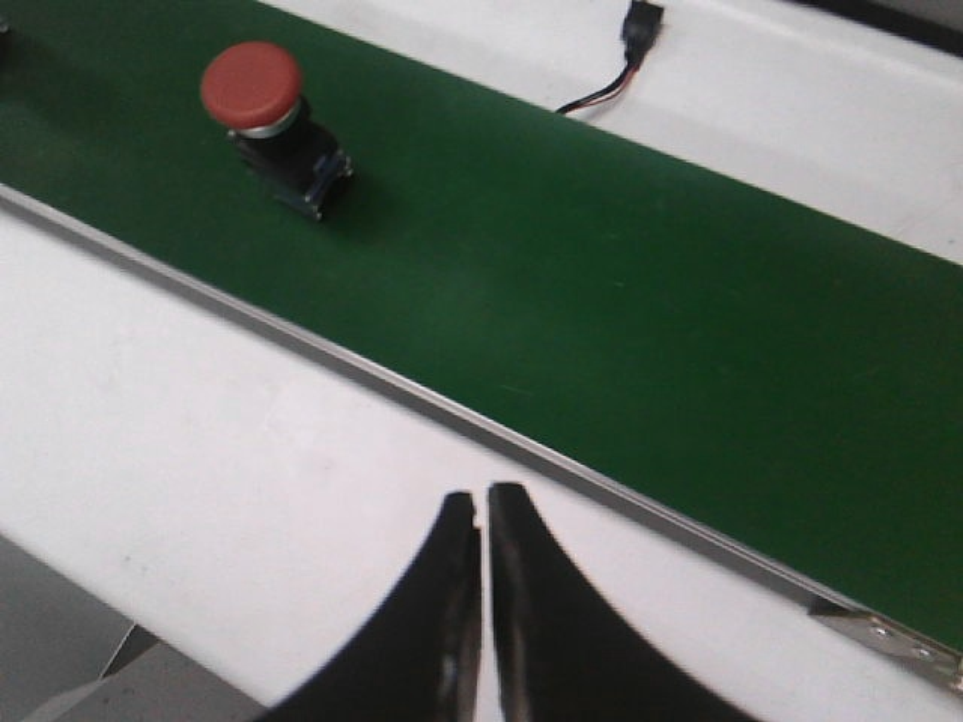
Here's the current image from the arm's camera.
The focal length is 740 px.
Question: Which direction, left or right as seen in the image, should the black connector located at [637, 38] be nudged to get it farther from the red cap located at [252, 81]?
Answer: right

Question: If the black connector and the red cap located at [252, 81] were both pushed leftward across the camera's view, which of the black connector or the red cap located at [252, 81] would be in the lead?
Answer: the red cap

